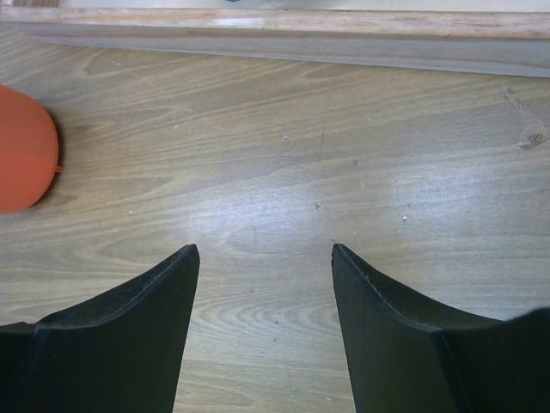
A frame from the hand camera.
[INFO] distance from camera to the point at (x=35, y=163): 36.1 cm
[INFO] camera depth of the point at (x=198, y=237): 33.0 cm
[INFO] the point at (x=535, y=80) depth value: 24.1 cm
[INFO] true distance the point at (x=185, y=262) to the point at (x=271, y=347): 20.2 cm
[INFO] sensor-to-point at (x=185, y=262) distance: 12.6 cm
